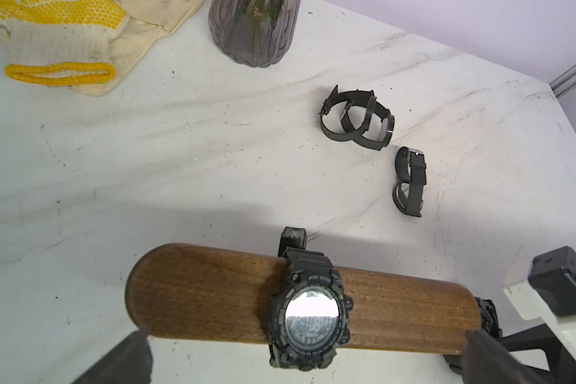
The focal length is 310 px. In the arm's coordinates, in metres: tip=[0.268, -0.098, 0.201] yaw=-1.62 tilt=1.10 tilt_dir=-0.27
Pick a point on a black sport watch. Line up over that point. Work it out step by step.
Black sport watch: at (310, 308)
Spot straight below the gripper: (215, 376)
Gap right in the image ≈ 0.035 m
Gap up in the image ≈ 0.029 m
Image right, in the arm's axes = (cos(yaw), sin(yaw)) = (cos(-1.62), sin(-1.62)) = (-0.049, -0.999)
Image up, in the arm's axes = (-sin(yaw), cos(yaw)) = (0.999, -0.049)
Move = gap right × image right + gap up × image up = 0.035 × (-0.049, -0.999) + 0.029 × (0.999, -0.049) = (0.027, -0.036) m
Target = tip + move = (0.268, -0.098) + (0.027, -0.036) = (0.295, -0.134) m
Length of the move = √(0.027² + (-0.036)²) = 0.045 m
Lined up to begin with (within 0.02 m)? 0.045 ≥ 0.02, so no
